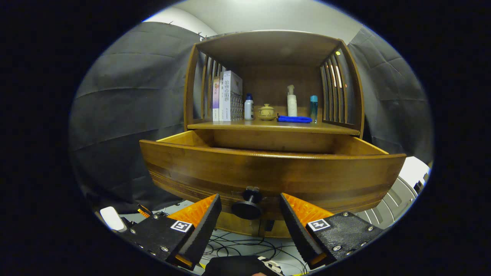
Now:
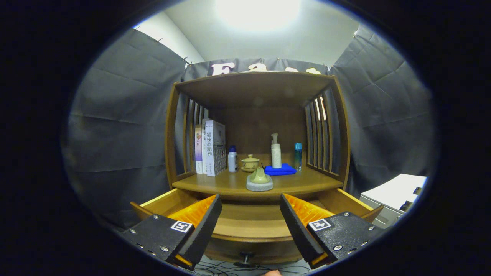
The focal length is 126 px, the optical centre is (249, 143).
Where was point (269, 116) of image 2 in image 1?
[286, 73]
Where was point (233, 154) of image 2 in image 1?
[249, 101]
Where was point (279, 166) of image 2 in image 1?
[294, 115]
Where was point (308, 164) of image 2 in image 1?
[324, 120]
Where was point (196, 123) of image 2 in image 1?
[214, 76]
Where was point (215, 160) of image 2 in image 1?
[232, 106]
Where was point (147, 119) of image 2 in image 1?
[165, 84]
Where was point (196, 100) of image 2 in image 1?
[215, 57]
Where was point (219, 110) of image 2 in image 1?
[237, 67]
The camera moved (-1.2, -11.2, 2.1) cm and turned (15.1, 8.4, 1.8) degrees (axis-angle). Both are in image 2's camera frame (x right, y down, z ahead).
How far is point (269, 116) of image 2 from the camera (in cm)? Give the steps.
Same point in image 1: (286, 73)
Lens distortion: too large to triangulate
Estimated depth ~ 64.8 cm
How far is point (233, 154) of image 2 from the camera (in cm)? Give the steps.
Same point in image 1: (249, 101)
Lens distortion: too large to triangulate
Estimated depth ~ 52.7 cm
